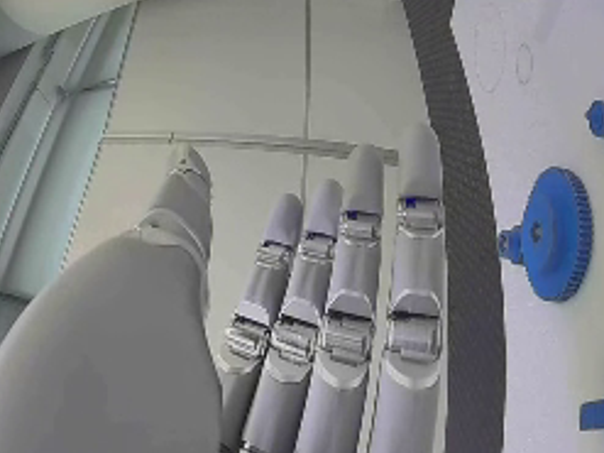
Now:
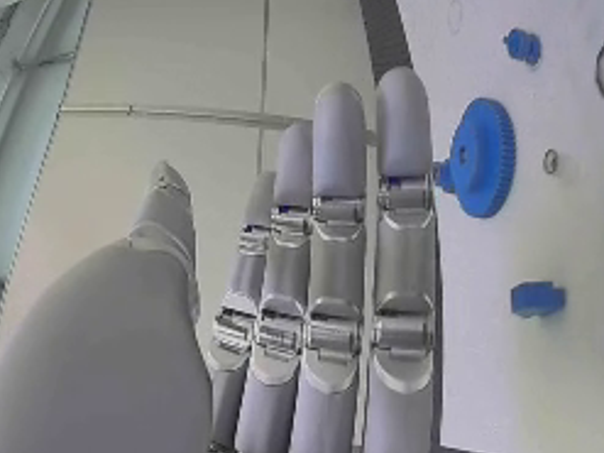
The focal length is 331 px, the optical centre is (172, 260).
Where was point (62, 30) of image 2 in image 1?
[103, 58]
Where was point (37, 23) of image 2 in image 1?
[79, 51]
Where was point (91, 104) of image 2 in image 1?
[135, 132]
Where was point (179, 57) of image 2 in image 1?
[222, 84]
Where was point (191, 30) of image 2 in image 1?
[234, 56]
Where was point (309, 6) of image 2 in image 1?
[352, 27]
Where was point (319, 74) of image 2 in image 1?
[365, 99]
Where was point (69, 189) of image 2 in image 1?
[113, 218]
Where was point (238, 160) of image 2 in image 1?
[283, 190]
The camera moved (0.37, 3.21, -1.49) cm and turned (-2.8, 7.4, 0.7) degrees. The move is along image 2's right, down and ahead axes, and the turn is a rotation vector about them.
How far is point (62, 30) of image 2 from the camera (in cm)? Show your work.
In image 1: (103, 58)
Lens distortion: too large to triangulate
Depth ≈ 194.9 cm
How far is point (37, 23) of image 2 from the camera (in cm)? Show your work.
In image 1: (79, 51)
Lens distortion: too large to triangulate
Depth ≈ 201.0 cm
